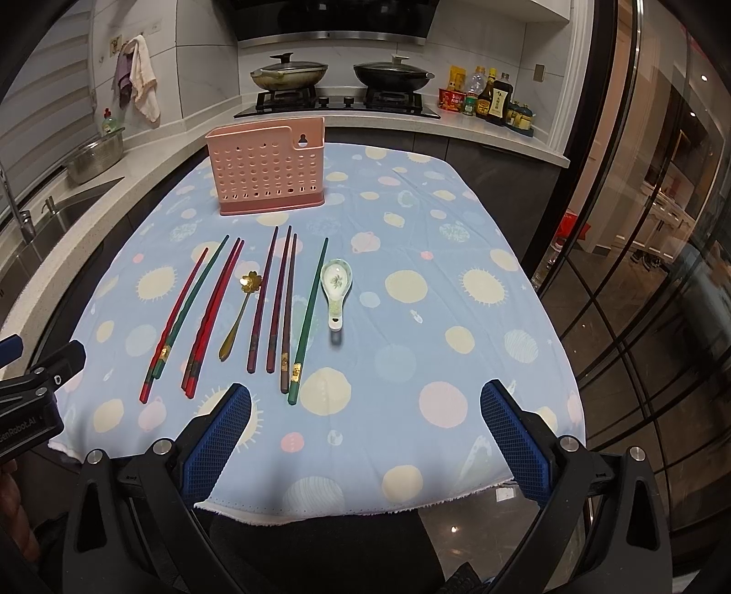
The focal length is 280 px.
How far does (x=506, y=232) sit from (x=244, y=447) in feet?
4.062

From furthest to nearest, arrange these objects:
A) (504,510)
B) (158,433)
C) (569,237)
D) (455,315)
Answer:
(569,237) > (504,510) > (455,315) > (158,433)

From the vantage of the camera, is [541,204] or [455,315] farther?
[541,204]

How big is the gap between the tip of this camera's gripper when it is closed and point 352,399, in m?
0.121

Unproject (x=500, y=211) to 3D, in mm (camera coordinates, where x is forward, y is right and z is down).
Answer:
(1026, 546, -394)

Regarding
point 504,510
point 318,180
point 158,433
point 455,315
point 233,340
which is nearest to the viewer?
point 158,433

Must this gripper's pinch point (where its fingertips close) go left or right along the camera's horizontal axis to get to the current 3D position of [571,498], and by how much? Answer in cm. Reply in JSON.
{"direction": "right", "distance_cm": 4.8}

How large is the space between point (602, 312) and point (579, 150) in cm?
65.9

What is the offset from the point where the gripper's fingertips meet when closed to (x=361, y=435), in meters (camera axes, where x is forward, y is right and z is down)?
(0.089, -0.006, 0.070)

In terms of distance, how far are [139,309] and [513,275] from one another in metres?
0.524

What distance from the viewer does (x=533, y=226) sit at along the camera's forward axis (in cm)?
107.6

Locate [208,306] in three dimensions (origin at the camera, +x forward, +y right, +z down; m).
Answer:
(0.291, -0.184, -0.001)

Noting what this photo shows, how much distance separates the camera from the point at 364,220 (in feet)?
1.399

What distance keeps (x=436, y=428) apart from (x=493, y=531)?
0.870 meters

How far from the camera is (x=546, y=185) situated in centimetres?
91.6

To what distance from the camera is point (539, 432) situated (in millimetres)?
71

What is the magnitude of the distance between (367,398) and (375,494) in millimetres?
87

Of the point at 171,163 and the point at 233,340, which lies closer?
the point at 233,340

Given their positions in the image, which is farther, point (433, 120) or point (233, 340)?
point (433, 120)

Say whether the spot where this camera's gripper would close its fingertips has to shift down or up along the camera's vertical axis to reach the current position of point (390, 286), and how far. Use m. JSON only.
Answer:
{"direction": "up", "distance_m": 0.061}

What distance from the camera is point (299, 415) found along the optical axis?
226 millimetres

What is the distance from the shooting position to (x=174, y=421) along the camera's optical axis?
0.664 ft

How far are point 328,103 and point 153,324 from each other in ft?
3.280

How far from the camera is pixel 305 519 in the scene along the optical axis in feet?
0.565

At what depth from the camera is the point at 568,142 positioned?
79.3 centimetres

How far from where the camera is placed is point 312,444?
21.0 cm

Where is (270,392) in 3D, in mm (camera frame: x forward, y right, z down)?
(237, -87, 77)
